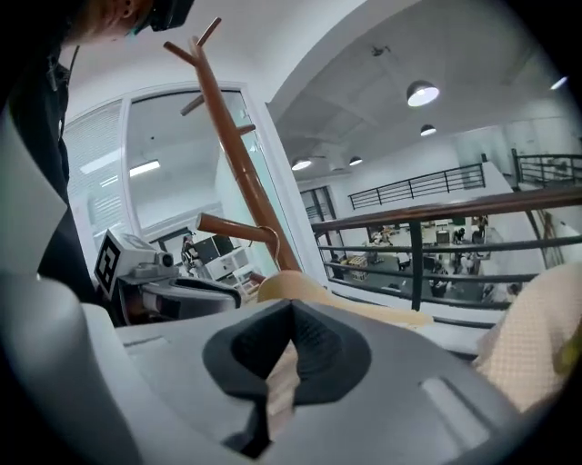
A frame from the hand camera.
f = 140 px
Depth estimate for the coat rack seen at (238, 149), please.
7.2 inches.

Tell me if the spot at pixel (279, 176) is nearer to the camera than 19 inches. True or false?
False.

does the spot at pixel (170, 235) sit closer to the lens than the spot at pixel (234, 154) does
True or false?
False.

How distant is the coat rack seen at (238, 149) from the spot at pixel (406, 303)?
61.1 inches.

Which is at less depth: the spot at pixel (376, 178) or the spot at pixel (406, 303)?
The spot at pixel (406, 303).

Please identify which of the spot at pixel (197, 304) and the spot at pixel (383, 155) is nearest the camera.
The spot at pixel (197, 304).

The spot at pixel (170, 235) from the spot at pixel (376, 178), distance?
313.1 inches.

